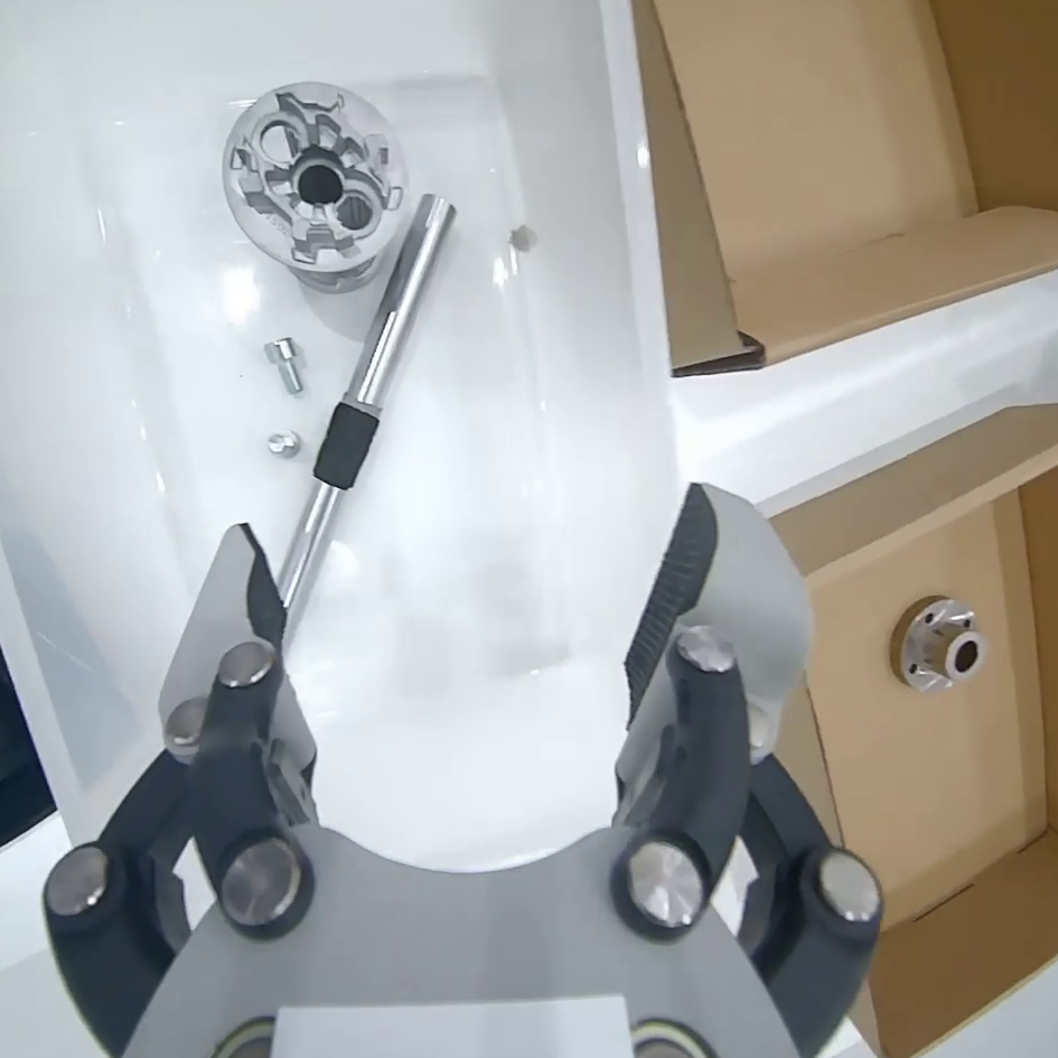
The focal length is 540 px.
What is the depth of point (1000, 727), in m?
0.33
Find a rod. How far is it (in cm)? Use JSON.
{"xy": [382, 345], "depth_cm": 23.7}
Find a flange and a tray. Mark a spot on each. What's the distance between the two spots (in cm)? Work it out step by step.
Flange: at (933, 646), depth ~ 29.7 cm
Tray: at (9, 269), depth ~ 20.7 cm
Difference in the image plane ~ 48.2 cm
Depth difference = 29.7 - 20.7 = 9.0 cm
Straight-line distance = sqrt(difference in the image plane**2 + depth difference**2) = sqrt(48.2**2 + 9.0**2) = 49.0 cm
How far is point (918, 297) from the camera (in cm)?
20.2
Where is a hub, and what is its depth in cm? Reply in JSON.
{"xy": [311, 186], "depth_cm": 17.8}
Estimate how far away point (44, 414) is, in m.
0.22
